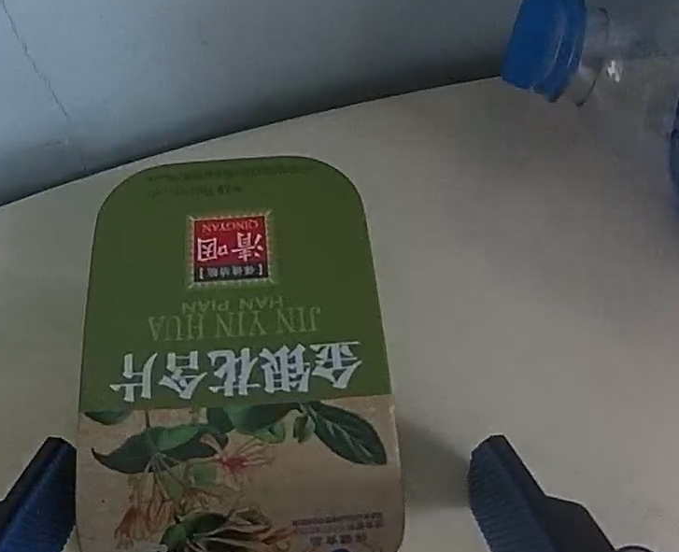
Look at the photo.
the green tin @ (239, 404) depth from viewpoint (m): 0.11
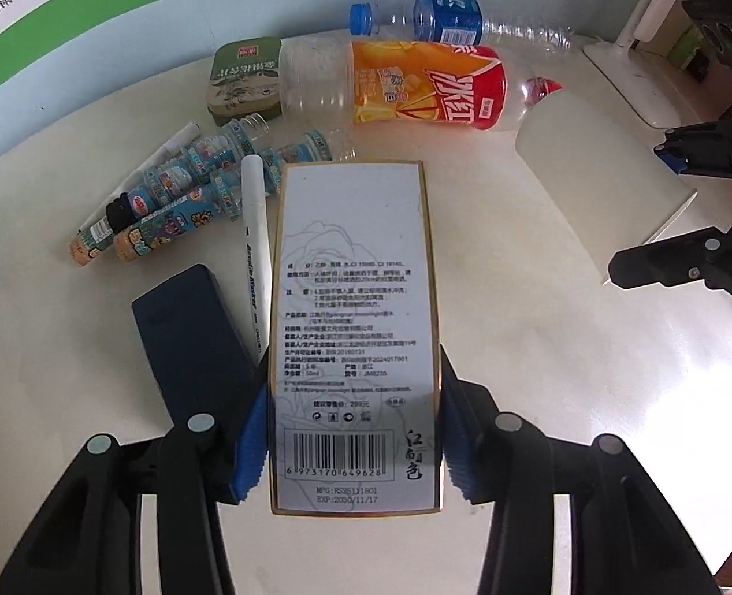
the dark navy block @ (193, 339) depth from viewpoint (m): 0.19
